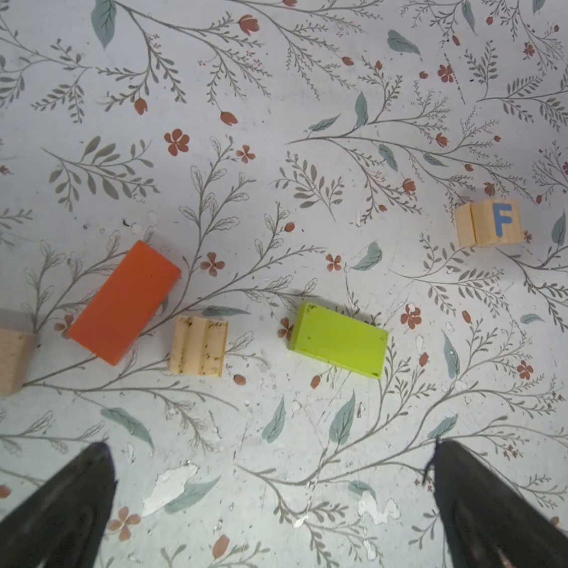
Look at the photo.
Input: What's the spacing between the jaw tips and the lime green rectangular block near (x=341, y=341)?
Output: Around 0.127 m to the lime green rectangular block near (x=341, y=341).
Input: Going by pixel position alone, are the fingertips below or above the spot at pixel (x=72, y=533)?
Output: In the picture, the fingertips are above the spot at pixel (x=72, y=533).
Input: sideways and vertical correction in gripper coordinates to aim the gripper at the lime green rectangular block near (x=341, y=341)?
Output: Aligning the claw with the lime green rectangular block near (x=341, y=341) in the end effector's frame takes 0.041 m to the right and 0.048 m down.
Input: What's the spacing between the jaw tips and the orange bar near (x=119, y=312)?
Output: Around 0.129 m to the orange bar near (x=119, y=312).
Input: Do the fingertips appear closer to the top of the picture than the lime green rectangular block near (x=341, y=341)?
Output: No.
